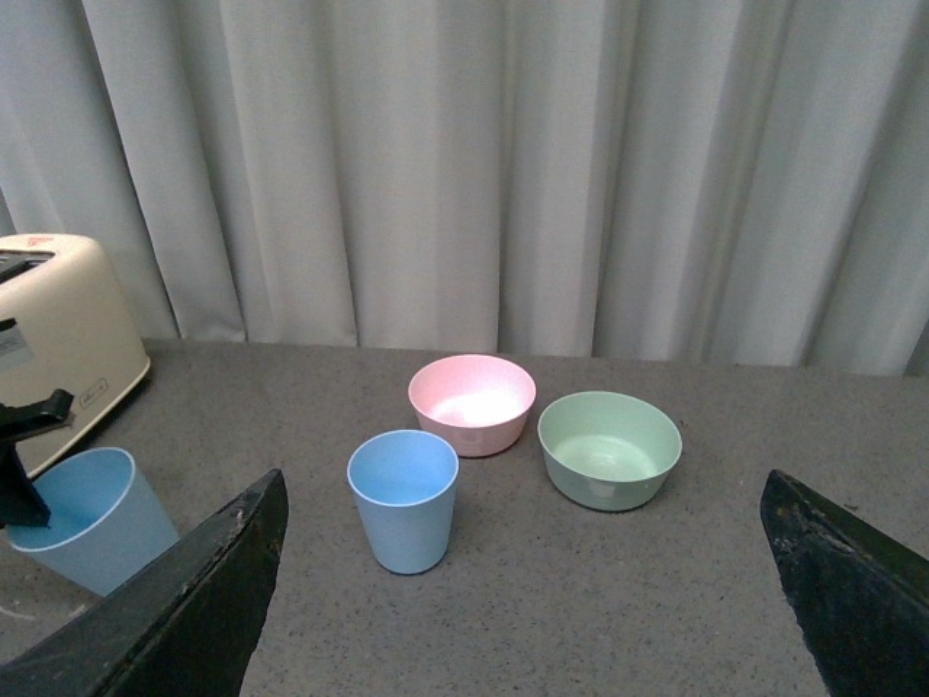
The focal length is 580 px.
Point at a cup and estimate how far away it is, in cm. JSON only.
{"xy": [404, 471], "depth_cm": 44.6}
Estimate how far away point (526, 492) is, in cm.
49.4
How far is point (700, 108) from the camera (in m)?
0.551
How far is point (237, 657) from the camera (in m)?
0.082
